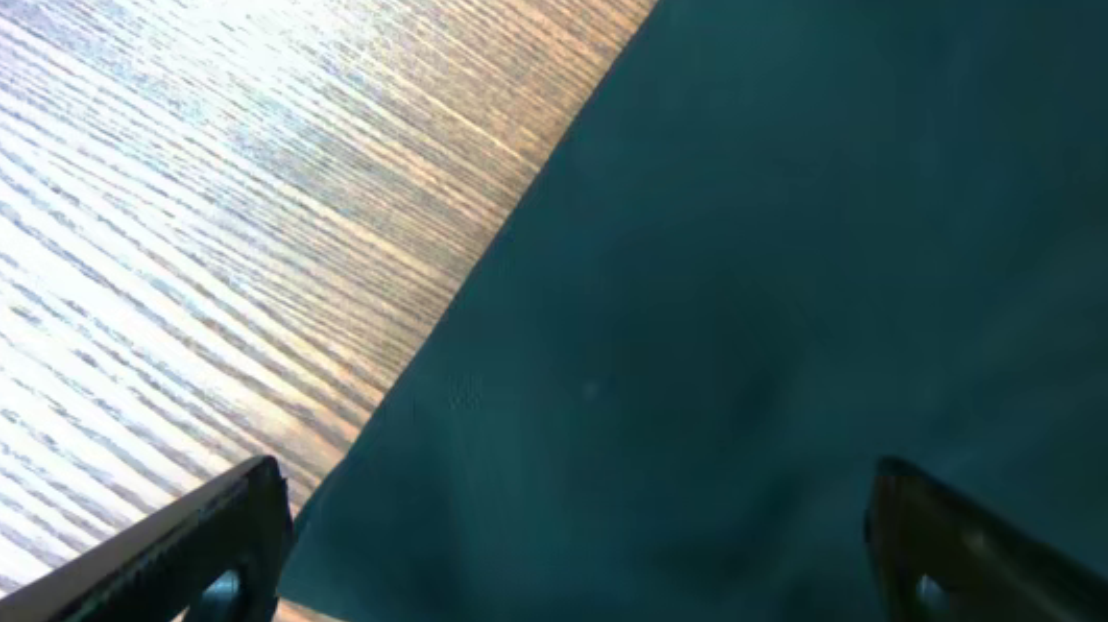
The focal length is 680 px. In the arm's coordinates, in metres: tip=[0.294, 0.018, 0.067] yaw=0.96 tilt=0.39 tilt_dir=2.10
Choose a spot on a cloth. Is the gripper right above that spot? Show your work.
Cloth: at (866, 247)
Going straight down, the gripper lands at: (528, 355)
Offset right in the picture: about 0.089 m
Offset up in the picture: about 0.027 m
Picture right, in the arm's axes = (cos(yaw), sin(yaw)) = (cos(0.96), sin(0.96)) = (0.574, 0.819)
Picture up, in the arm's axes = (-sin(yaw), cos(yaw)) = (-0.819, 0.574)
Move = offset right * picture right + offset up * picture up = 0.089 * (0.574, 0.819) + 0.027 * (-0.819, 0.574) = (0.029, 0.088) m
Target = tip + move = (0.294, 0.018) + (0.029, 0.088) = (0.323, 0.106) m
Length of the move = sqrt(0.029^2 + 0.088^2) = 0.093 m
Lined up (within 0.02 m)? 0.093 >= 0.02, so no
